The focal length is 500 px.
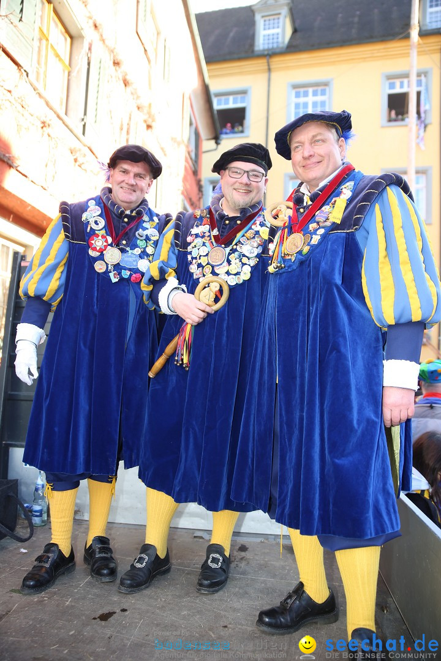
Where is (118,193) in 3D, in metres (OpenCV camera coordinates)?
(-0.54, -0.72, 2.65)

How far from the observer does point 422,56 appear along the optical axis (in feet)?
46.7

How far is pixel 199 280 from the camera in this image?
7.90 feet

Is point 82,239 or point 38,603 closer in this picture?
point 38,603

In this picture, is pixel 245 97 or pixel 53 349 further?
pixel 245 97

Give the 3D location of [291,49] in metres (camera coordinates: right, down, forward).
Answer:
(2.15, -8.53, 15.26)

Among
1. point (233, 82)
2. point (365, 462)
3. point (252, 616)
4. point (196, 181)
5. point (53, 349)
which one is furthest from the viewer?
point (233, 82)

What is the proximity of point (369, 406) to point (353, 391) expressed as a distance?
0.08 metres

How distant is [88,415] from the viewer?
2402mm

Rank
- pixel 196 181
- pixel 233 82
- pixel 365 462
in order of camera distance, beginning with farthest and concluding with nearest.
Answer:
pixel 233 82
pixel 196 181
pixel 365 462

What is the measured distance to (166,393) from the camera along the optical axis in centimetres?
237

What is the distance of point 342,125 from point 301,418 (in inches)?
48.6

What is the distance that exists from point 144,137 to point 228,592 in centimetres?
736

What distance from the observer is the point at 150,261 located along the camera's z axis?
2.56 meters

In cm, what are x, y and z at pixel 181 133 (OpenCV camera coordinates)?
(-84, -426, 1082)

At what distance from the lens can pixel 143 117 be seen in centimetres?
793

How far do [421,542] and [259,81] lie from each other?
52.7 ft

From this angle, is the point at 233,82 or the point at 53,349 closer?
the point at 53,349

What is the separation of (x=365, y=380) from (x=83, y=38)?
19.0 ft

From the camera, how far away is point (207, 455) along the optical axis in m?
2.16

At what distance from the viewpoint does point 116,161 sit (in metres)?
2.67

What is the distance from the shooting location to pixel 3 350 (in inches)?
137

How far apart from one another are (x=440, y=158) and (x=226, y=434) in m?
13.9
